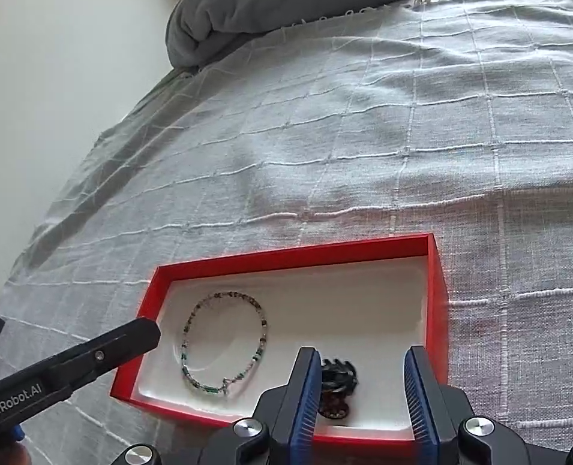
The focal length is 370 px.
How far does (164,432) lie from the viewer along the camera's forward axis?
21.9 cm

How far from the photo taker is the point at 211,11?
0.65 meters

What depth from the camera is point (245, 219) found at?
32.3 cm

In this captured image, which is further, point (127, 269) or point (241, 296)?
point (127, 269)

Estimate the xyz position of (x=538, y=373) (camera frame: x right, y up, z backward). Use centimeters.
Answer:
(11.6, -6.6, -13.5)

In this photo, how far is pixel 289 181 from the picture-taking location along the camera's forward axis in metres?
0.32

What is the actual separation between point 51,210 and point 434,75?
0.75m

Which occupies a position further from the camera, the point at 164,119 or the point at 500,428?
the point at 164,119

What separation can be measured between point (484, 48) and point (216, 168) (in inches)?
13.42

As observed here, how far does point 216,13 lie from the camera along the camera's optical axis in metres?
0.65

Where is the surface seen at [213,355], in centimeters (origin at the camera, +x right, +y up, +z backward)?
(-4.1, -6.5, -19.3)

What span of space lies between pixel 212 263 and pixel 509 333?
17.0 cm

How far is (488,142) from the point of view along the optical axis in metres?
0.25

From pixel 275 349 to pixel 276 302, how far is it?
0.084 ft

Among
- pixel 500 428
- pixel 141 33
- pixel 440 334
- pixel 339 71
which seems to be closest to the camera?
pixel 500 428

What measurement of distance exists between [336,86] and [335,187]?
19.7cm

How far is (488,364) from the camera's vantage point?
15.3cm

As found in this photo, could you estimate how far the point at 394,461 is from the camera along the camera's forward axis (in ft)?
0.47

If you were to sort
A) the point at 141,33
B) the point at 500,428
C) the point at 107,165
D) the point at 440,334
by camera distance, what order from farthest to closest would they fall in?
the point at 141,33
the point at 107,165
the point at 440,334
the point at 500,428

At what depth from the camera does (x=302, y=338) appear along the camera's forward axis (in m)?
0.17

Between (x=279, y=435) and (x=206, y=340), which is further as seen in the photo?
(x=206, y=340)

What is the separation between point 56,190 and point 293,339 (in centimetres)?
141.9

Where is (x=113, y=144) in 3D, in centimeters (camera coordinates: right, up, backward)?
(-39.7, 20.1, -75.6)
